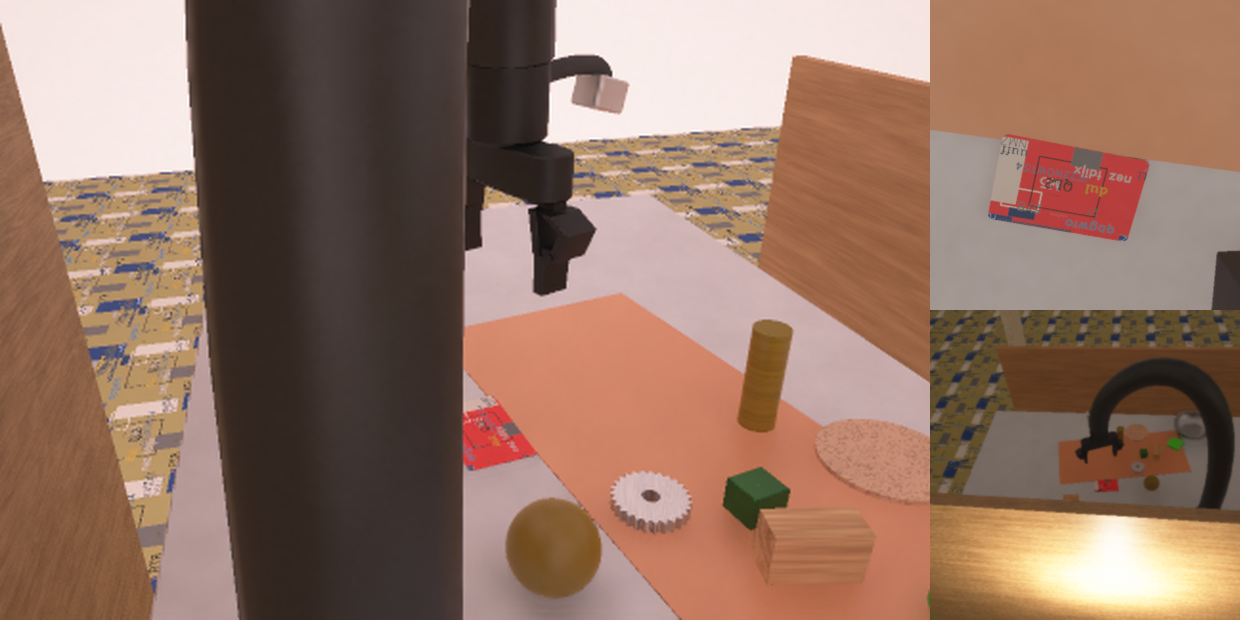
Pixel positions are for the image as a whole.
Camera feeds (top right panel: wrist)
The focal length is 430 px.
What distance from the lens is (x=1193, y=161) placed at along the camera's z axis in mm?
253

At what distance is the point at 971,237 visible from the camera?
259mm

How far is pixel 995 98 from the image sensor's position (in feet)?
0.748

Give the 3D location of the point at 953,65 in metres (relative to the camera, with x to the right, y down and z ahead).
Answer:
(-0.070, -0.047, 0.219)

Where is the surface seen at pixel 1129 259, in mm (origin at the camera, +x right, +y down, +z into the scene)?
(28, 65, 275)

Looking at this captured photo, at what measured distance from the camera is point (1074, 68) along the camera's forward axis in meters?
0.226

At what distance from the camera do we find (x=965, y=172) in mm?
243

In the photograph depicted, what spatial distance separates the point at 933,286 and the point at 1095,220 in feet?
0.363

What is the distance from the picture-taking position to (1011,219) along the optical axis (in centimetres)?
25.4

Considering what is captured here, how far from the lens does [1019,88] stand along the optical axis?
22.7 centimetres

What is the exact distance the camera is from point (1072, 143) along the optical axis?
24.2 cm

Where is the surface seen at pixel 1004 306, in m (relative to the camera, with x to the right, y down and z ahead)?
(-0.052, 0.097, 0.279)

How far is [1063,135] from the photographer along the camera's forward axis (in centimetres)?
23.9
